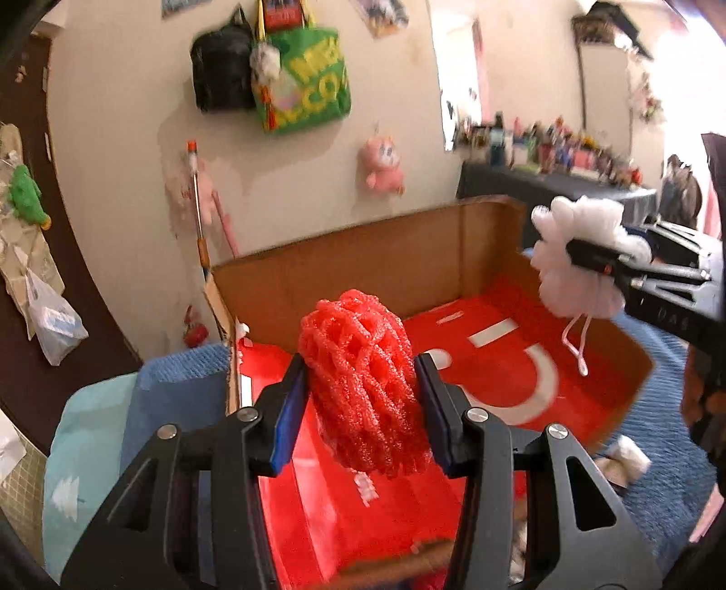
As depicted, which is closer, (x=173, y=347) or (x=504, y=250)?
(x=504, y=250)

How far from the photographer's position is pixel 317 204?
106.1cm

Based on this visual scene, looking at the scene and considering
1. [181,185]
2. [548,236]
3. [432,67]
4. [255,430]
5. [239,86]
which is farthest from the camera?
[432,67]

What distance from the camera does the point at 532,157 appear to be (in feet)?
3.474

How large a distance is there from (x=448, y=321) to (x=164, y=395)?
375 millimetres

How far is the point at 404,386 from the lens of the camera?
3.65 inches

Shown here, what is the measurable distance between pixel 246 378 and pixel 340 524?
0.158 metres

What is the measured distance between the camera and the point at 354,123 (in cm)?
94.1

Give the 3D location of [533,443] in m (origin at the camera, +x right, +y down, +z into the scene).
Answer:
(0.050, 0.044, 0.061)

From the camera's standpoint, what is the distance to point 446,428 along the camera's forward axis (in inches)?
2.76

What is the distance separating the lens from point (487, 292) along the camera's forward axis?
1.207 feet

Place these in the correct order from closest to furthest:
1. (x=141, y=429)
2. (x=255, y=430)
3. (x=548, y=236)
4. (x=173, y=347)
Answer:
(x=255, y=430), (x=548, y=236), (x=141, y=429), (x=173, y=347)

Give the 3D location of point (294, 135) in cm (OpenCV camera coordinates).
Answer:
(-24.3, -56.7, 89.7)

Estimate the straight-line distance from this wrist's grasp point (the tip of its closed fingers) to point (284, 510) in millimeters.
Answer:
140

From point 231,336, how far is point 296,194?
87.5 centimetres

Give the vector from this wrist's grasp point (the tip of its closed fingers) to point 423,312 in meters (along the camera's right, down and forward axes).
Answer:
(0.081, -0.006, 0.222)

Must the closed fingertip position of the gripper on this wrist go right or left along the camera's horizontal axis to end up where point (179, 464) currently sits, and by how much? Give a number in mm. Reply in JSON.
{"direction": "left", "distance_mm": 47}

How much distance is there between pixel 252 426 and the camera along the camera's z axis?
6.7cm

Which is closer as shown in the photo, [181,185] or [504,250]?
[504,250]

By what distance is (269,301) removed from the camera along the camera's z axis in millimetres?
277

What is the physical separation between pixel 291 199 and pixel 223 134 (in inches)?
14.70

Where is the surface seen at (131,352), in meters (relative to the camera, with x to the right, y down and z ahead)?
(-1.162, 0.318, 1.046)

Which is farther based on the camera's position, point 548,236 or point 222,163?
point 222,163

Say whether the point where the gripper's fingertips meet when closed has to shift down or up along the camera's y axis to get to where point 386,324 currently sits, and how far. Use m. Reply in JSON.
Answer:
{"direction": "up", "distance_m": 0.022}

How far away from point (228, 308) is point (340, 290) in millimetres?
121

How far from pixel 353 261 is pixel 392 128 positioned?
3.139 feet

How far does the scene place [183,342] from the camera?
1.147 m
